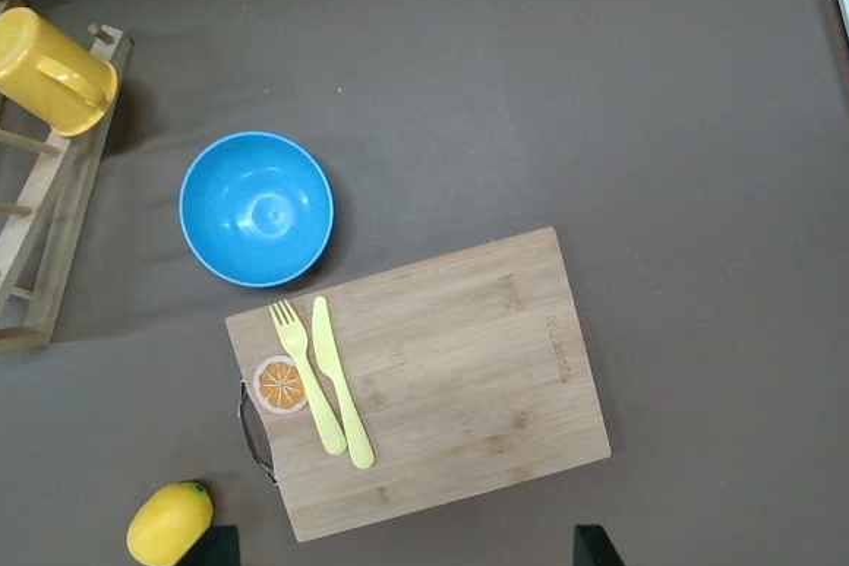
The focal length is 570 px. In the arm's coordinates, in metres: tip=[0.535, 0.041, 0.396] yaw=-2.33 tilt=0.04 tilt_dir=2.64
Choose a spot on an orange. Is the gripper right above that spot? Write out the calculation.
Orange: at (278, 383)
Spot straight below the gripper: (429, 336)
Gap right in the picture ≈ -0.145 m
Gap up in the picture ≈ -0.042 m
Picture right, in the arm's axes = (cos(yaw), sin(yaw)) = (cos(-2.33), sin(-2.33)) = (-0.688, -0.725)
Picture up, in the arm's axes = (-sin(yaw), cos(yaw)) = (0.725, -0.688)
Move = gap right · picture right + gap up · picture up = -0.145 · (-0.688, -0.725) + (-0.042) · (0.725, -0.688) = (0.069, 0.134) m
New position = tip + move = (0.535, 0.041) + (0.069, 0.134) = (0.604, 0.175) m
Distance to move = √(0.069² + 0.134²) = 0.151 m
Lined up (within 0.02 m)? 0.151 ≥ 0.02, so no
